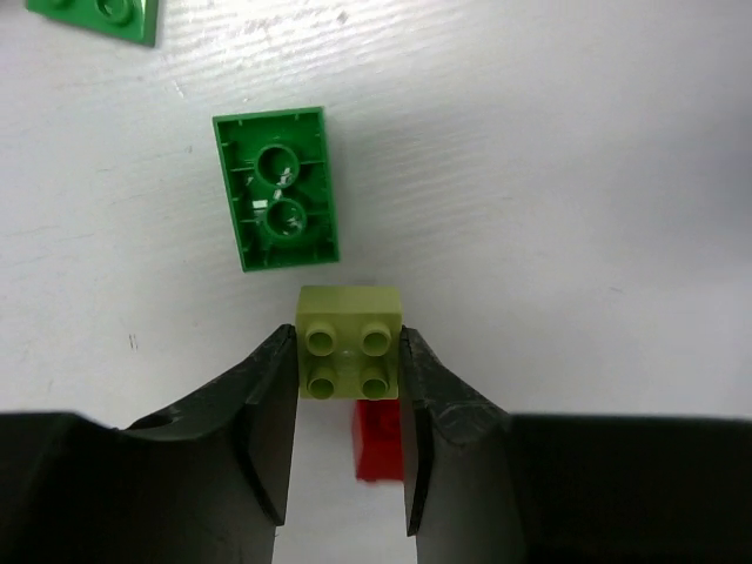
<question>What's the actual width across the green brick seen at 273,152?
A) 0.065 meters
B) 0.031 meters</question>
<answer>B) 0.031 meters</answer>
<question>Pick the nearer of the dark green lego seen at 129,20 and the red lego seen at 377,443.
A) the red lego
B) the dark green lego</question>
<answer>B) the dark green lego</answer>
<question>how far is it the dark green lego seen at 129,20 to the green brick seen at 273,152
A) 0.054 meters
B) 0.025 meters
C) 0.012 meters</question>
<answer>A) 0.054 meters</answer>
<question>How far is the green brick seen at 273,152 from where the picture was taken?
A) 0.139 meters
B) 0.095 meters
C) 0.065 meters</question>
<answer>A) 0.139 meters</answer>
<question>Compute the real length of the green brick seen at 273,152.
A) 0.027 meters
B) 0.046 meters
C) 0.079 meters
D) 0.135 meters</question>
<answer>B) 0.046 meters</answer>
